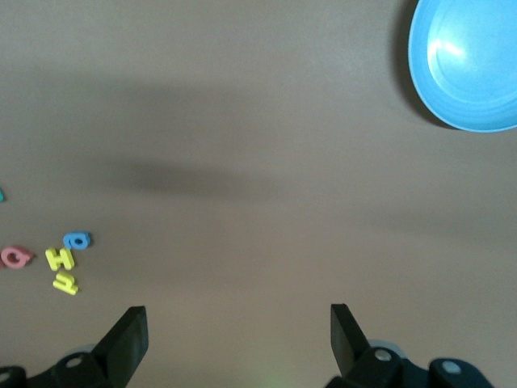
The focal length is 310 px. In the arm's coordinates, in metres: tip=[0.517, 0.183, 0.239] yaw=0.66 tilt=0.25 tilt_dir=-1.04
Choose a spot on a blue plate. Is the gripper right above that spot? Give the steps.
Blue plate: pixel (462, 40)
Going straight down, the gripper lands at: (255, 173)
Gap right in the image ~ 0.221 m
Gap up in the image ~ 0.149 m
Image right, in the arm's axes = (cos(yaw), sin(yaw)) = (cos(0.66), sin(0.66)) = (0.790, 0.613)
Image up, in the arm's axes = (-sin(yaw), cos(yaw)) = (-0.613, 0.790)
Move = gap right * image right + gap up * image up = 0.221 * (0.790, 0.613) + 0.149 * (-0.613, 0.790) = (0.083, 0.253) m
Goal = tip + move = (0.517, 0.183) + (0.083, 0.253) = (0.600, 0.436) m
Distance to move = sqrt(0.083**2 + 0.253**2) = 0.266 m
Lined up (within 0.02 m)? 0.266 >= 0.02, so no
